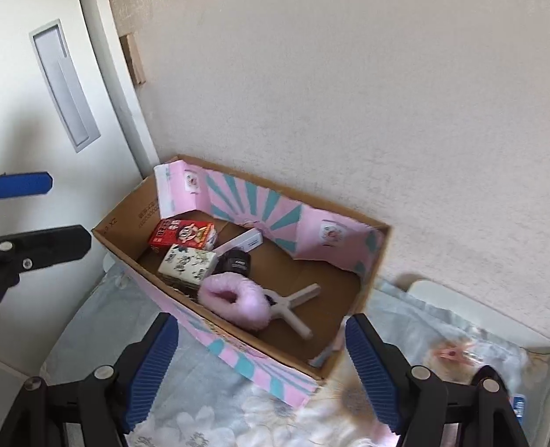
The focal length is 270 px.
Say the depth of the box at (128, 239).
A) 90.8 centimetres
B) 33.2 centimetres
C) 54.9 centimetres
B
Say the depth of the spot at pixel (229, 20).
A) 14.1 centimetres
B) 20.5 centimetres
B
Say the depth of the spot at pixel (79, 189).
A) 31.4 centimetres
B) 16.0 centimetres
A
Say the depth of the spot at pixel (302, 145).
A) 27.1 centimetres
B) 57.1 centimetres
A
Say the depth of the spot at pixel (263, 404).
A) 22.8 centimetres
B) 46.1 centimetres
A
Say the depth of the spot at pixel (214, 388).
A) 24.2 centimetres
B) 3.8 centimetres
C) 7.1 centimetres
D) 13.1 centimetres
A
